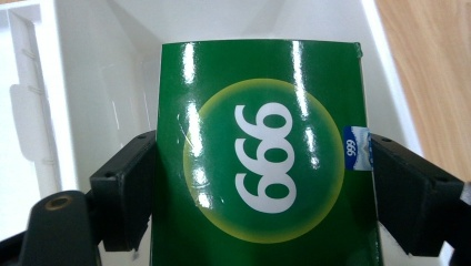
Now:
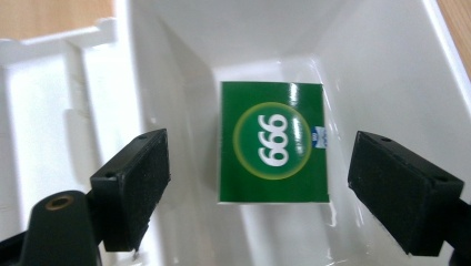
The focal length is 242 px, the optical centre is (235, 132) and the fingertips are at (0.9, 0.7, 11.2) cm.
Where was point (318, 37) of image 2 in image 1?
[275, 15]
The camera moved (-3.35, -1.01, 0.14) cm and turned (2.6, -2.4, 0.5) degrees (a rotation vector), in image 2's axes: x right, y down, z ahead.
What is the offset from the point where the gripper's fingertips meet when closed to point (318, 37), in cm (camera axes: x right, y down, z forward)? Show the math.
Same point in image 1: (275, 15)
Lens distortion: small
With the camera's turn undone = (275, 15) rotated by (-2.6, 2.4, -0.5) degrees = (284, 27)
Shift in x = 284 - 318 = -34 px
Pixels from centre = 284 - 235 = 49 px
Depth = (focal length · move right - pixels from centre · move ahead) / shift = (242 · (-3.35) - 49 · 0.14) / (-34) = (-810.7 - 6.86) / (-34) = -817.56 / (-34) = 24.0 cm
Right of the camera = (x - centre x) · depth / focal length = (318 - 235) · 24.0 / 242 = 8.2 cm
Down from the camera = (y - centre y) · depth / focal length = (37 - 132) · 24.0 / 242 = -9.4 cm
Offset = (right, down, depth) - fingertips = (8.2, -9.4, 24.0) - (0.9, 0.7, 11.2) = (7.3, -10.1, 12.8) cm
Between the fingers? no
